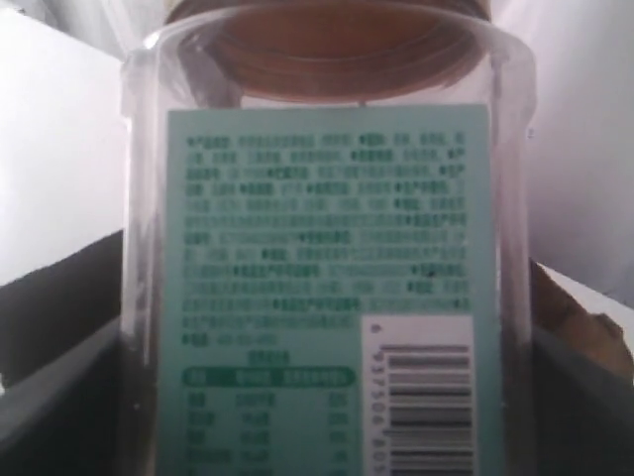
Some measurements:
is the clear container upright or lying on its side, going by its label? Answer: The label text reads right way up, so it looks upright in the view.
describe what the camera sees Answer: A clear plastic container fills most of the view, with a green label covered in small blurry print, a table and a barcode. Something brown shows at its top, and dark blurry shapes sit on either side of it. The background is mostly pale grey and white.
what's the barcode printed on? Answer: the green label
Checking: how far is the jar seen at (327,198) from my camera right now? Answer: 7.1 cm
